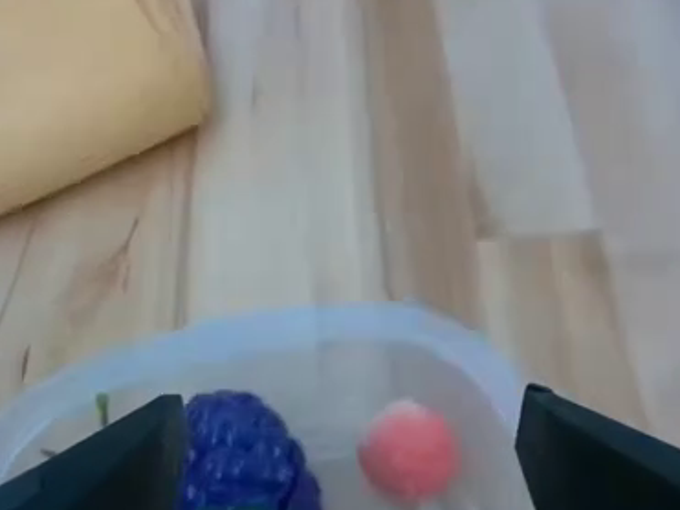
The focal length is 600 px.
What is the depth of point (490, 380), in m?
0.156
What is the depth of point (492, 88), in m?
0.252
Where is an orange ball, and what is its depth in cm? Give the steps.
Position in the image: (409, 454)
Opposite edges: (372, 429), (452, 478)
Size in pixels = √((452 - 372)² + (478 - 429)²) = 94 px
Actual size ≈ 2.8 cm
Distance from the camera = focal length × actual size / size in pixels = 600 × 2.8 / 94 = 17.9 cm
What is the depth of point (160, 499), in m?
0.092
